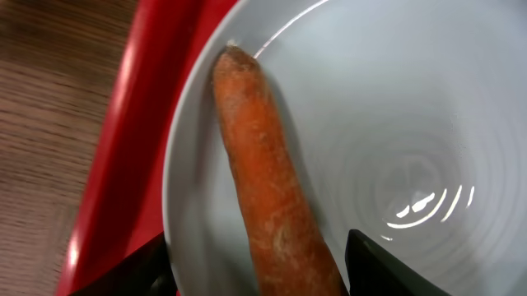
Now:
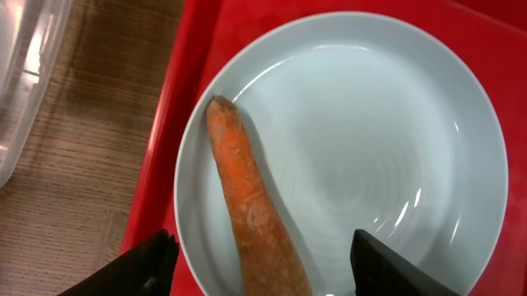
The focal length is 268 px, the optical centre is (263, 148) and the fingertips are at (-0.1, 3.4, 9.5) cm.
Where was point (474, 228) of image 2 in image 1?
out of view
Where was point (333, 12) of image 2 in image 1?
out of view
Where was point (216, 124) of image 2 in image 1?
[229, 91]
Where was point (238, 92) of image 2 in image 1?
[262, 44]
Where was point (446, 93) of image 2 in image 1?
out of view
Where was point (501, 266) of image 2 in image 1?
out of view
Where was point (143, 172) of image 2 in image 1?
[100, 150]
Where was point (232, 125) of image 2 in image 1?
[254, 94]
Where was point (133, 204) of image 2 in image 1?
[85, 198]
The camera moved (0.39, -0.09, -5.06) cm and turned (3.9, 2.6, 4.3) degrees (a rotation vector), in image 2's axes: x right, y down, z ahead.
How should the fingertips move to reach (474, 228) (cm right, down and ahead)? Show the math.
Same point in image 1: out of view, so can't triangulate
Depth ~ 16.1 cm
Right of the camera ~ 12.9 cm
Down from the camera ~ 4.9 cm
Offset = (right, down, depth) - fingertips = (12.9, 4.9, 16.1) - (-0.1, 3.4, 9.5) = (13.0, 1.5, 6.6) cm
Between the fingers? no
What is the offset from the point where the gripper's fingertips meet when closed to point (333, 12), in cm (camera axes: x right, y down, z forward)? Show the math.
Same point in image 1: out of view, so can't triangulate
Depth ~ 14.7 cm
Right of the camera ~ 3.9 cm
Down from the camera ~ -7.6 cm
Offset = (right, down, depth) - fingertips = (3.9, -7.6, 14.7) - (-0.1, 3.4, 9.5) = (4.0, -11.0, 5.2) cm
Between the fingers? no
